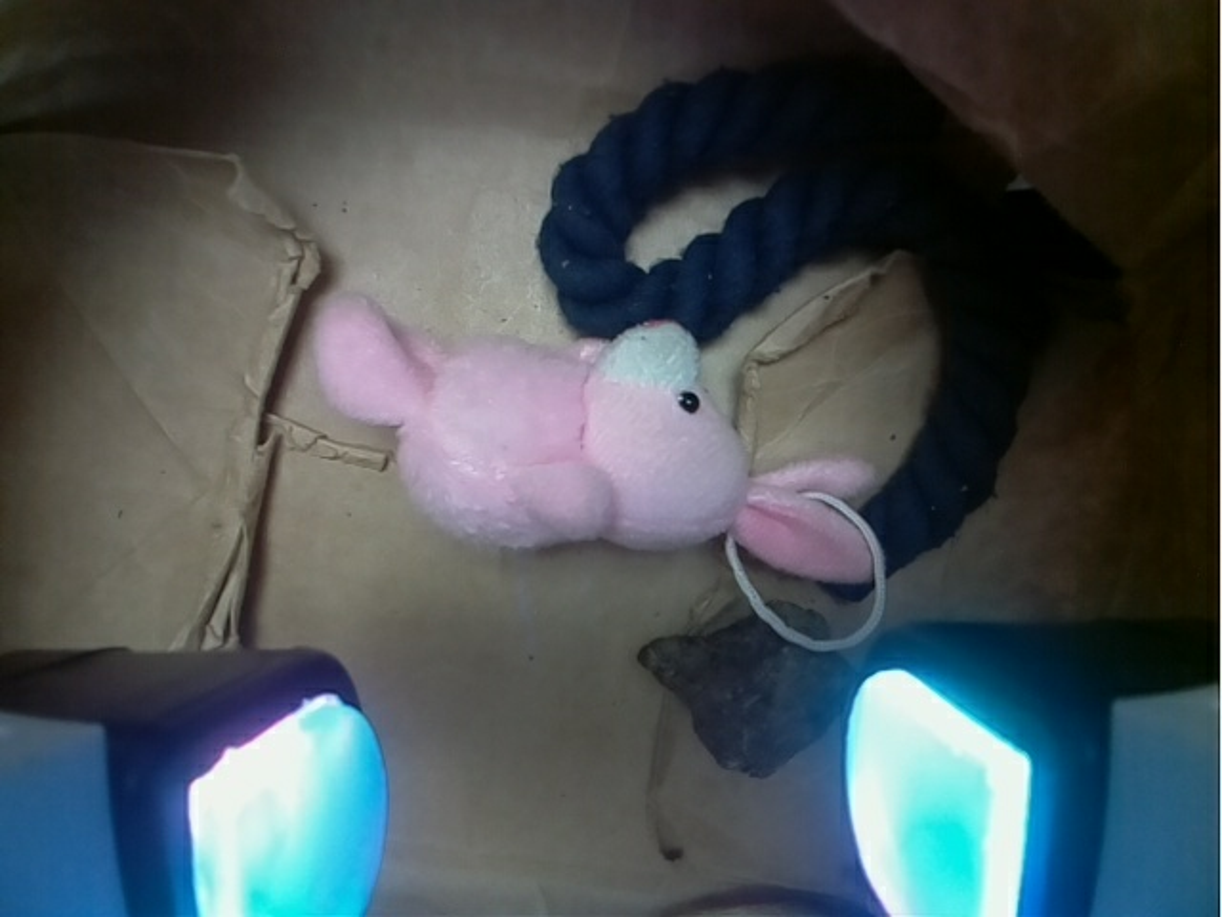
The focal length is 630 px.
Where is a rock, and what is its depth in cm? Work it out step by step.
Location: (747, 694)
Opposite edges: (718, 628), (809, 746)
Size in the image = √((809 − 718)² + (746 − 628)²) = 149 px
Actual size ≈ 2.8 cm
Depth = focal length × actual size ÷ size in the image = 630 × 2.8 ÷ 149 = 11.8 cm
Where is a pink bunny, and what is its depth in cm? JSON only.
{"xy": [556, 447], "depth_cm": 10.3}
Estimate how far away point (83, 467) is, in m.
0.13
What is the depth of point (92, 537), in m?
0.13
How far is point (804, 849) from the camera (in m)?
0.14
